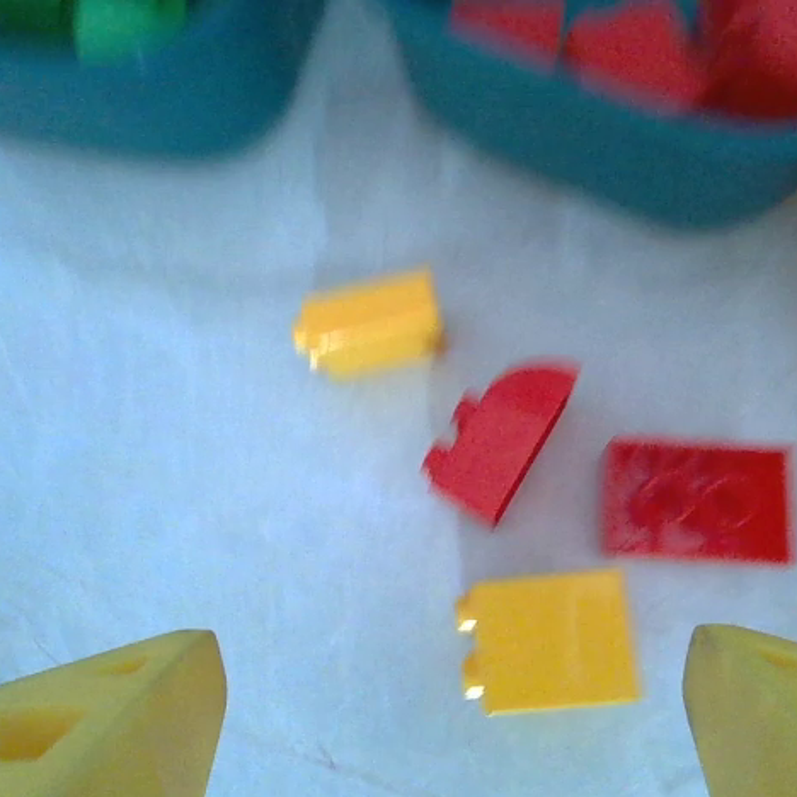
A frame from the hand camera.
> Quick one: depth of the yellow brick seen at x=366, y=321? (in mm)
188 millimeters
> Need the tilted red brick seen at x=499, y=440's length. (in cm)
4.3 centimeters
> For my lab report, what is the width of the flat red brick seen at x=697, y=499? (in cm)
3.1 centimeters
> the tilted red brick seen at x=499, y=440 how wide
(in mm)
25 millimeters
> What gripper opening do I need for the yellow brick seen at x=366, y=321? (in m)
0.043 meters
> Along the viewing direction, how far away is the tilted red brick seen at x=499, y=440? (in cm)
17.7 centimeters
